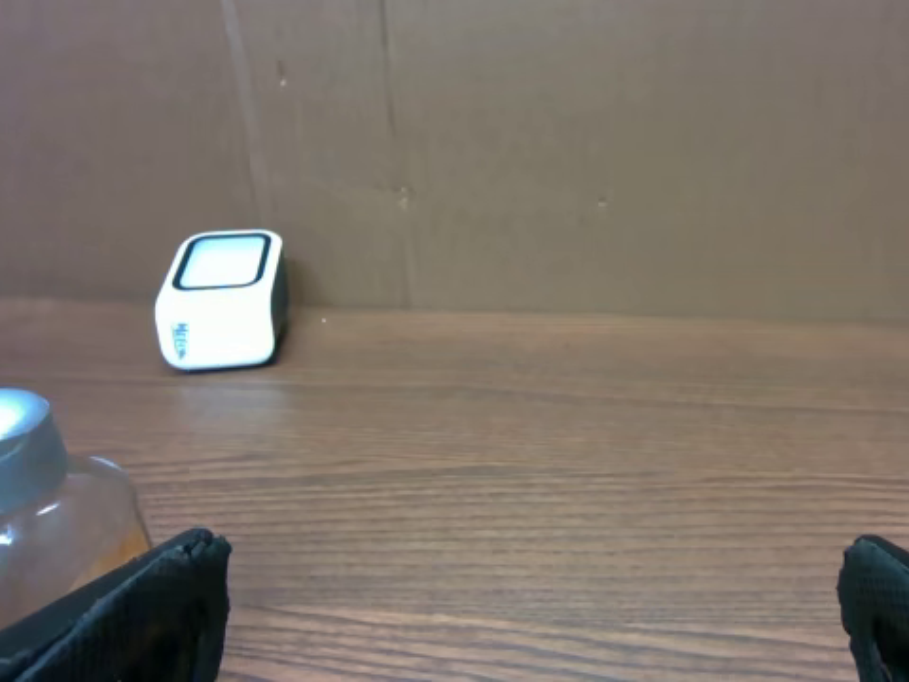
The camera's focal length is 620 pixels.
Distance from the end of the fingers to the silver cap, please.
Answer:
~0.162 meters
